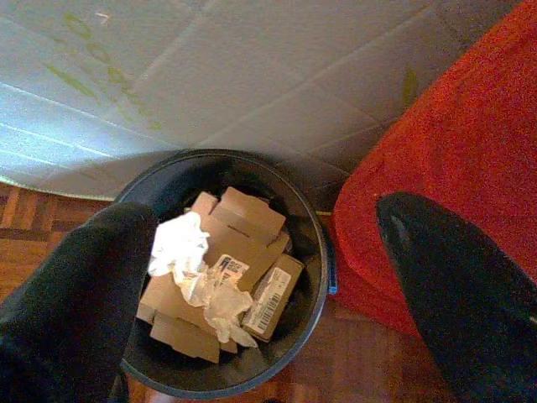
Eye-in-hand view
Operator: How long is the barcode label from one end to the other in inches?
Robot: about 3.8 in
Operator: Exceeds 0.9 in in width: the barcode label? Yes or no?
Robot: yes
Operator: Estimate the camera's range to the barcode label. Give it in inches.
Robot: about 20.2 in
